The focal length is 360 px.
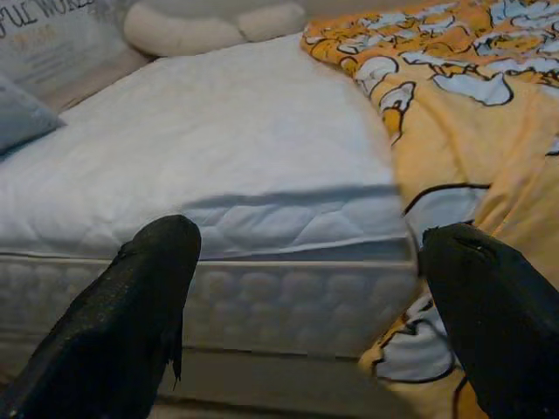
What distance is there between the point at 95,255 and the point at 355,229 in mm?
439

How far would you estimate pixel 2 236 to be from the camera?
66.0cm

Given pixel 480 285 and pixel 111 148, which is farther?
pixel 111 148

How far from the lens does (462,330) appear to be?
0.267 ft

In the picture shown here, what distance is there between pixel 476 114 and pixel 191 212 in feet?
1.490

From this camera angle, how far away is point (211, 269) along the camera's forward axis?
568 mm

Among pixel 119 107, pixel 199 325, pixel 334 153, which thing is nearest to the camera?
pixel 334 153

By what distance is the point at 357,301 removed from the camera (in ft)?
1.802

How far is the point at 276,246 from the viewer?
20.65 inches

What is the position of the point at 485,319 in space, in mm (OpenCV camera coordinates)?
(42, 22, 73)

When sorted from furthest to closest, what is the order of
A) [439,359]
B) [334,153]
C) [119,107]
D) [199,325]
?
[119,107], [199,325], [334,153], [439,359]

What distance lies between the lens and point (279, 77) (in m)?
0.962

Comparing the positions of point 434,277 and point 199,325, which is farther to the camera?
point 199,325

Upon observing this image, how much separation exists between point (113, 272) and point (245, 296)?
0.530 meters

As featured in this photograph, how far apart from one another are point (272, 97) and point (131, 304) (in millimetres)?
832

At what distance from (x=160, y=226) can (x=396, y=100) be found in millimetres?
550

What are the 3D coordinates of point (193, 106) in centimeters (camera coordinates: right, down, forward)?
(-22.9, -27.1, 91.4)

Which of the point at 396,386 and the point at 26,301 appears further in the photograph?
the point at 26,301

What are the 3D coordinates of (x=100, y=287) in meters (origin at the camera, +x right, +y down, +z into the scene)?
(-0.034, 0.014, 0.066)

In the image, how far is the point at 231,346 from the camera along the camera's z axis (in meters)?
0.678

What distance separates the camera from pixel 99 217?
23.87 inches

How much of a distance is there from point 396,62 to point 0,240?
0.819 m

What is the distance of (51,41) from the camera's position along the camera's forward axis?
1176 mm
